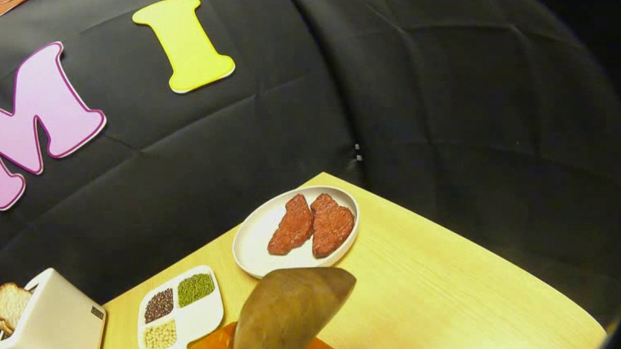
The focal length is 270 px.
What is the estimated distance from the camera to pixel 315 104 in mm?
727

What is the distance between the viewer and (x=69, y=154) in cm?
36.4

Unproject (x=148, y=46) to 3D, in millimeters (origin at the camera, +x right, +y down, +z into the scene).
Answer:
(-333, -348, 441)

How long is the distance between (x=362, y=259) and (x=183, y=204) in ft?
1.390

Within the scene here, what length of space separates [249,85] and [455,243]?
568 millimetres

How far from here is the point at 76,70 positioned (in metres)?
0.346

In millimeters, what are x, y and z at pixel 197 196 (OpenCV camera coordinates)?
(-255, 54, 552)

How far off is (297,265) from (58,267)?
55.2 centimetres

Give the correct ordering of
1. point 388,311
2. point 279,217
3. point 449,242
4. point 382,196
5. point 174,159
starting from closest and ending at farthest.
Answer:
1. point 388,311
2. point 449,242
3. point 279,217
4. point 174,159
5. point 382,196

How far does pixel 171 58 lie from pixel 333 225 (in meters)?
0.522

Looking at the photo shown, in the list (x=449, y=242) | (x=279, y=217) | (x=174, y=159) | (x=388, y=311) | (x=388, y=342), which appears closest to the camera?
(x=388, y=342)

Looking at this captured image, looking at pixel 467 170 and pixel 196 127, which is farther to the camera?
pixel 467 170

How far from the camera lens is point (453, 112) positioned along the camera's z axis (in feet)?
1.889

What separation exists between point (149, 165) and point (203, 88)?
232mm

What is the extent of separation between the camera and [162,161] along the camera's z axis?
0.497 meters

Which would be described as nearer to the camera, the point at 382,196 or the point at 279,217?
the point at 279,217

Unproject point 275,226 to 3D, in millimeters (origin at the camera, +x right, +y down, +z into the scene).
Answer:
(-57, 98, 428)

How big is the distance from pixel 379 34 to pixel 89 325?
0.957m

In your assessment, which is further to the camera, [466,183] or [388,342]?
[466,183]

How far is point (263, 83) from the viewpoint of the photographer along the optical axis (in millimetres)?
623

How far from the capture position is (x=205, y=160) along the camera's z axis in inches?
21.90

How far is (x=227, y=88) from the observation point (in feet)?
1.862

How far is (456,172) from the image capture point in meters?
0.653
